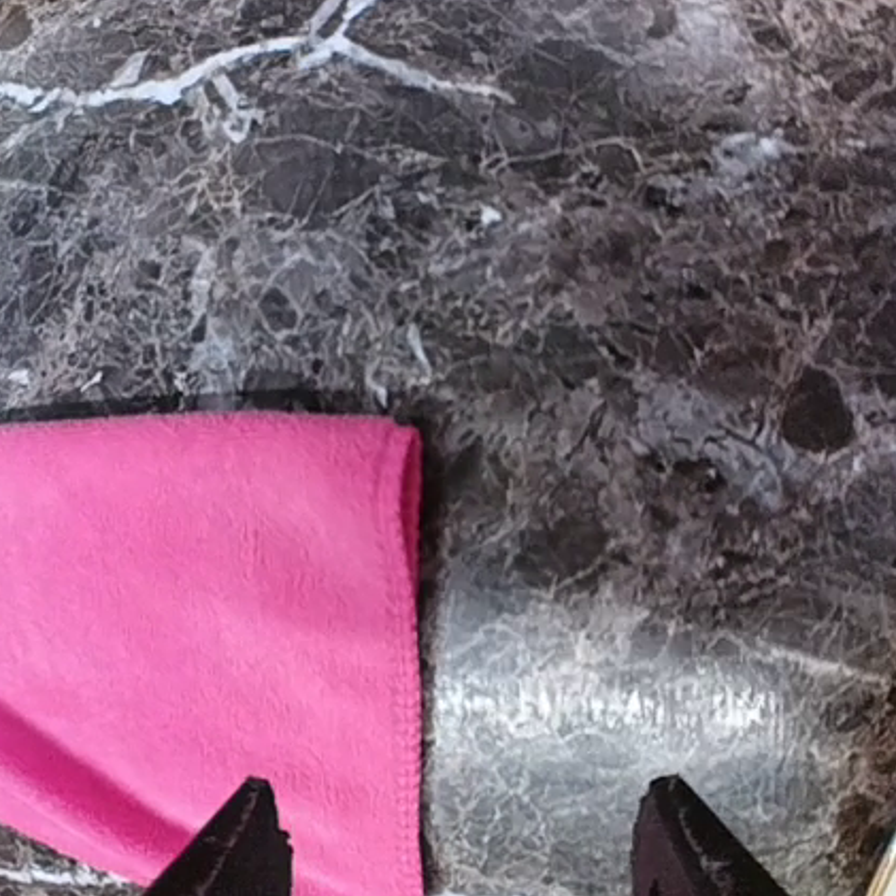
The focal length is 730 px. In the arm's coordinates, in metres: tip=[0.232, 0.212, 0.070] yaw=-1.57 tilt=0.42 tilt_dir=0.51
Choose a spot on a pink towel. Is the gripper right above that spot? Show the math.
Pink towel: pixel (88, 624)
Going straight down, the gripper lands at: (523, 659)
Error right in the image ≈ -0.118 m
Error up in the image ≈ -0.003 m
Image right, in the arm's axes = (cos(yaw), sin(yaw)) = (cos(-1.57), sin(-1.57)) = (0.001, -1.000)
Image up, in the arm's axes = (-sin(yaw), cos(yaw)) = (1.000, 0.001)
Move = error right × image right + error up × image up = -0.118 × (0.001, -1.000) + (-0.003) × (1.000, 0.001) = (-0.003, 0.118) m
Goal = tip + move = (0.232, 0.212) + (-0.003, 0.118) = (0.229, 0.330) m
Length of the move = √((-0.003)² + 0.118²) = 0.118 m
Lined up (within 0.02 m)? 0.118 ≥ 0.02, so no
